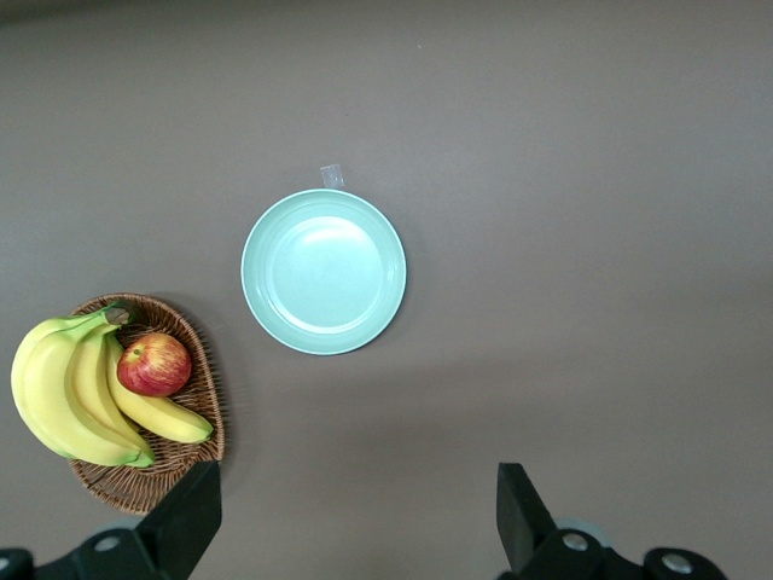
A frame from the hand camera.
How far is the red-yellow apple from the closed-fingertip point along each camera axis (x right, y down, z forward)? Report x, y, z in cm, measured from the fingertips. [-25.6, 2.0, 36.0]
